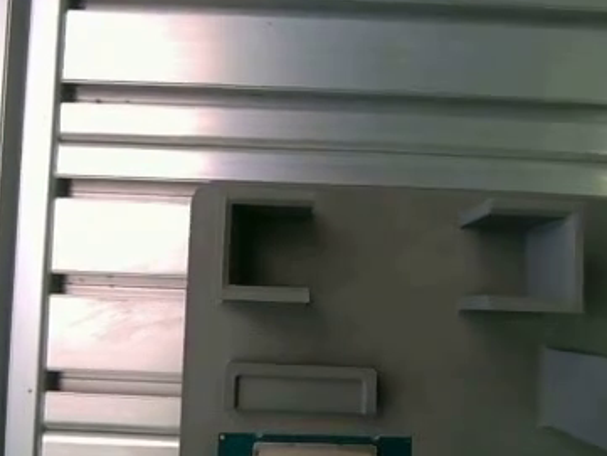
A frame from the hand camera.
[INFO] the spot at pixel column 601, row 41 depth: 29 centimeters.
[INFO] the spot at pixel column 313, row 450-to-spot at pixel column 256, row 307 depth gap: 11 centimeters.
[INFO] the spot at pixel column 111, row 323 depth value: 27 centimeters.
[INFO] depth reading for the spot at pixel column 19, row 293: 27 centimeters.
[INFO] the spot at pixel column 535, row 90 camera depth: 29 centimeters.
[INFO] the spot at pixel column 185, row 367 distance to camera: 26 centimeters.
